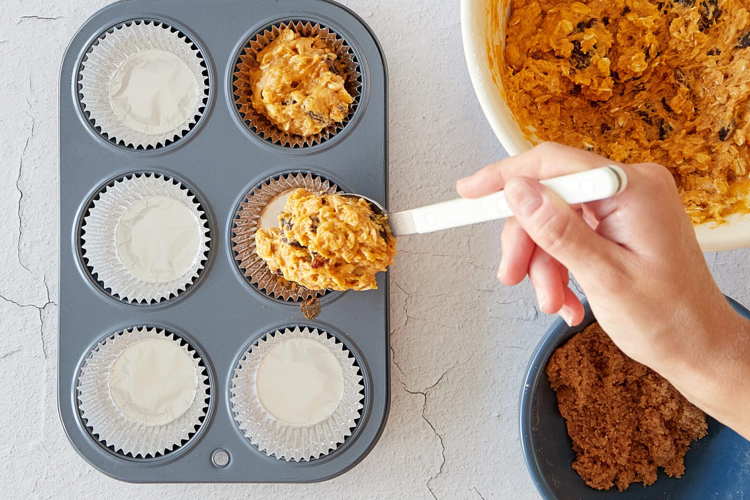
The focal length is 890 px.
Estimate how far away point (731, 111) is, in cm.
44.6
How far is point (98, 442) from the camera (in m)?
0.491
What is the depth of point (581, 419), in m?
0.480
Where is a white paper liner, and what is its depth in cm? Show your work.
Position in the image: (281, 430)
Edge pixels: (231, 400), (363, 405)
Span in the image = √((363 − 231)² + (405 − 400)²) = 132 px
Actual span ≈ 7.3 cm
Depth = focal length × actual span / span in the image = 890 × 7.3 / 132 = 49.2 cm
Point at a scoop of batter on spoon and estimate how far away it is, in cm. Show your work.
Position in the image: (326, 240)
Edge pixels: (257, 230), (396, 251)
Span in the image = √((396 − 257)² + (251 − 230)²) = 141 px
Actual span ≈ 7.1 cm
Depth = focal length × actual span / span in the image = 890 × 7.1 / 141 = 44.8 cm
